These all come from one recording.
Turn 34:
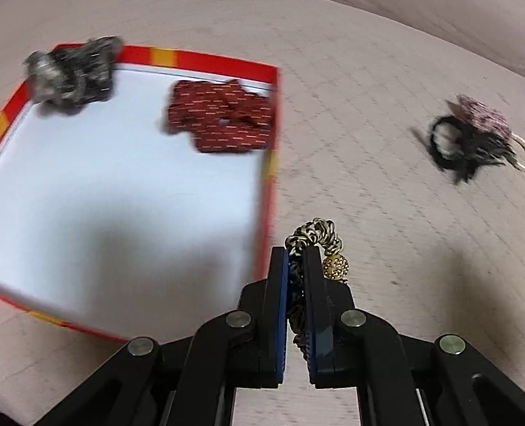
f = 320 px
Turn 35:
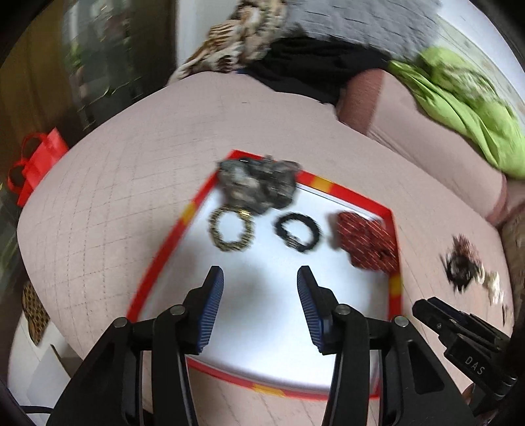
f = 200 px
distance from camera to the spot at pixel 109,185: 10 inches
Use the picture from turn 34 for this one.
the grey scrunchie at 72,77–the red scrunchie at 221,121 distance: 6 inches
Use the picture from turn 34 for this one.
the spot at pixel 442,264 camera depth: 10 inches
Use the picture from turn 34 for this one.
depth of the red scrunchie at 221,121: 10 inches
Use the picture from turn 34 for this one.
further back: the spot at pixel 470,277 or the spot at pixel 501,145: the spot at pixel 501,145
